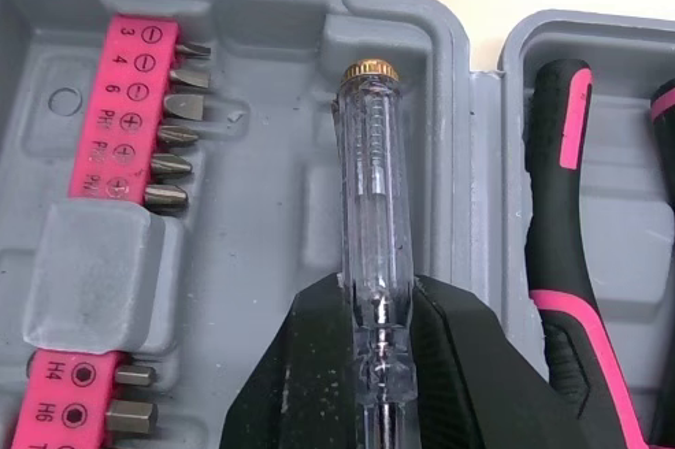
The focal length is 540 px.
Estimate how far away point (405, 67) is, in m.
0.13
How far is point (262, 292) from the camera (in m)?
0.12
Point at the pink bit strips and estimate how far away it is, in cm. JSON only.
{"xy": [118, 107], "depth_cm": 11.7}
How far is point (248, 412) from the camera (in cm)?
6.4
